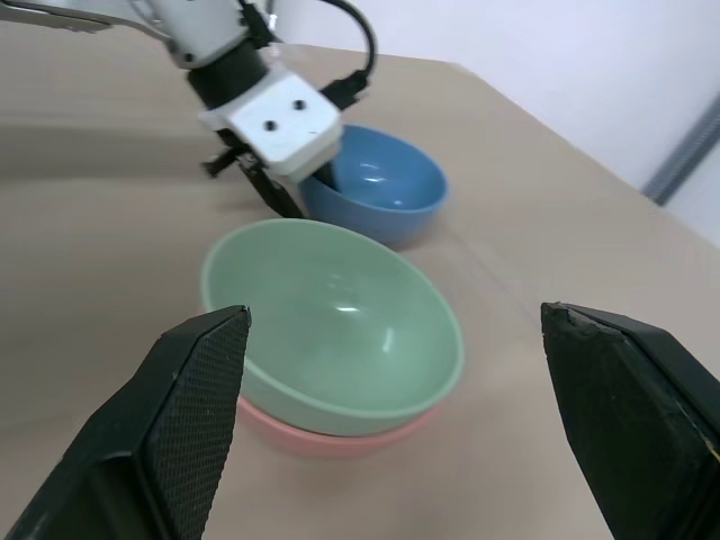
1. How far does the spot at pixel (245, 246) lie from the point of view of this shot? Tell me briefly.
Somewhere near 24.3 centimeters.
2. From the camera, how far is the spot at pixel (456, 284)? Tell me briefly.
Close to 37.1 centimeters.
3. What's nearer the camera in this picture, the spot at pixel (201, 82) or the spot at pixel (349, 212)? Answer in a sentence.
The spot at pixel (201, 82) is closer.
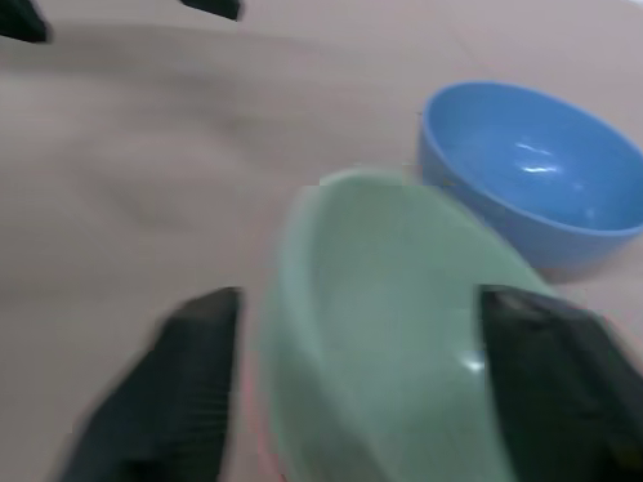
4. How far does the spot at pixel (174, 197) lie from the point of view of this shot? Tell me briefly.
Somewhere near 27.2 centimeters.
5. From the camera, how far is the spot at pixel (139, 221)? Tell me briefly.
Close to 25.7 centimeters.
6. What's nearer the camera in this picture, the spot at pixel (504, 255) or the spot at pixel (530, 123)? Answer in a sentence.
The spot at pixel (504, 255) is closer.
